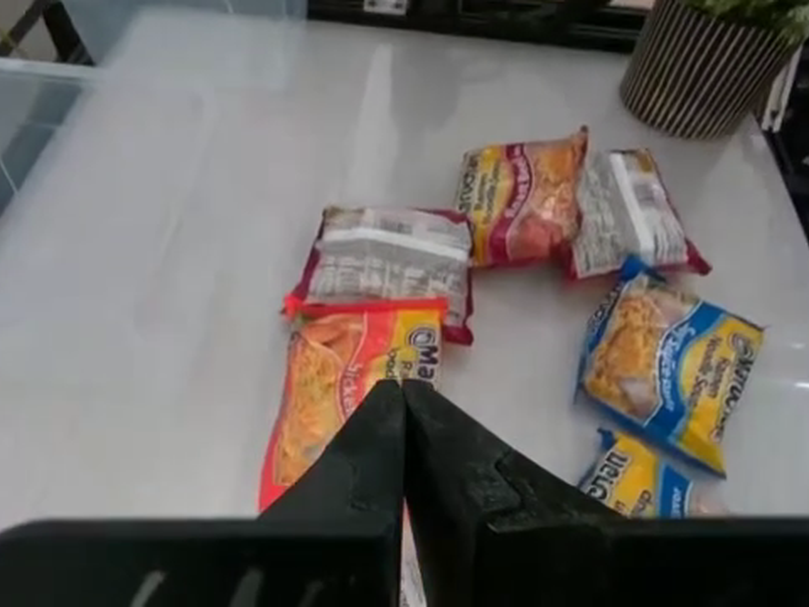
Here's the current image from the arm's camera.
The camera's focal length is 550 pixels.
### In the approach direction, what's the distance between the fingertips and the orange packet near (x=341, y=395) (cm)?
22.4

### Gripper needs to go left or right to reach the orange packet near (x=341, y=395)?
left

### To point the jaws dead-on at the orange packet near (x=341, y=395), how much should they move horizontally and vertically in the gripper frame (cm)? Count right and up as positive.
(-1.9, -12.2)

